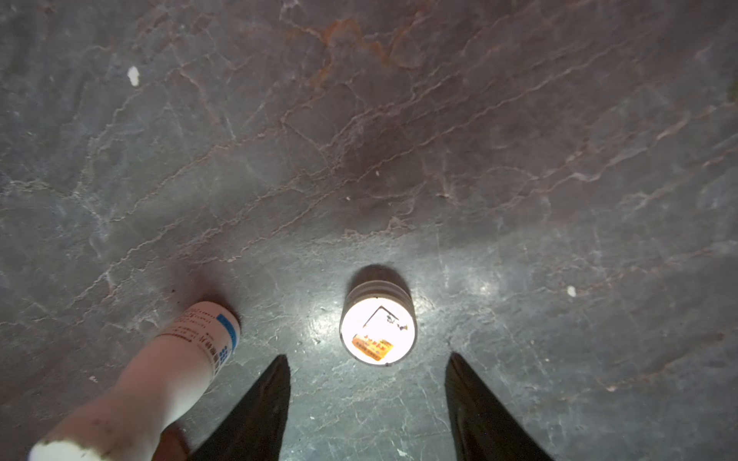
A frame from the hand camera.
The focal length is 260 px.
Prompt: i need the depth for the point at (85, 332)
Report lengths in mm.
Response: 161

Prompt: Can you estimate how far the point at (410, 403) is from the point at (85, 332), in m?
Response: 0.205

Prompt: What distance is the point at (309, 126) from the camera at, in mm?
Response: 121

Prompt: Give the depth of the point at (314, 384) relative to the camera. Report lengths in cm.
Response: 15.9

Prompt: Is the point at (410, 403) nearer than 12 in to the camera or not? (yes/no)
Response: Yes.

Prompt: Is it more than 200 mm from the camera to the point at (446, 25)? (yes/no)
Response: No.

